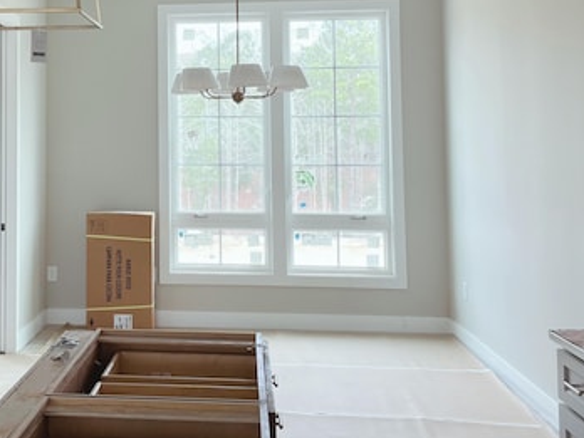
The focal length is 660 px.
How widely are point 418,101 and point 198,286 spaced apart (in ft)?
7.71

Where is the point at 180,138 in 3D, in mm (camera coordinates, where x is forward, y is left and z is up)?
(5460, 942, 679)

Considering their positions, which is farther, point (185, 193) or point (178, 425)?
point (185, 193)

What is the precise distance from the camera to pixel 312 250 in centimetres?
555

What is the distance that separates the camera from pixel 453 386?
4.42 m

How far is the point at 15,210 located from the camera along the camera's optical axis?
15.3 feet

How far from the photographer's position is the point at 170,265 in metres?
5.50

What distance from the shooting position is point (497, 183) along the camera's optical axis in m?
4.47

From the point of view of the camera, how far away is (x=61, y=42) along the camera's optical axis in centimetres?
524

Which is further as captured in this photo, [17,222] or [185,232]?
[185,232]

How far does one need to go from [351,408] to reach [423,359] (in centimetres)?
109

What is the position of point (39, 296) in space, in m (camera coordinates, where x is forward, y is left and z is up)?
(5.26, 2.07, -0.64)

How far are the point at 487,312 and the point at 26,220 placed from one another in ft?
11.1

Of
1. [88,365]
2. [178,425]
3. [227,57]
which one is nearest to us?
[178,425]

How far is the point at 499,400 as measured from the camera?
4.20 meters

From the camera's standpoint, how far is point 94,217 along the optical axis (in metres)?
5.08

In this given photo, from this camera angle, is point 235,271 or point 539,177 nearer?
point 539,177

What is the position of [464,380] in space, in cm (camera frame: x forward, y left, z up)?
(454, -107, -101)

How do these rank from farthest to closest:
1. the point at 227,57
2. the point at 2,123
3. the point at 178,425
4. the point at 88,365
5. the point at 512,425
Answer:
1. the point at 227,57
2. the point at 2,123
3. the point at 512,425
4. the point at 88,365
5. the point at 178,425

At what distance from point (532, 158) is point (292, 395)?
6.43 ft

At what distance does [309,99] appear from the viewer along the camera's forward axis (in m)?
5.47

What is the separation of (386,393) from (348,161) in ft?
6.52

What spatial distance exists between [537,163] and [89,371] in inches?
109
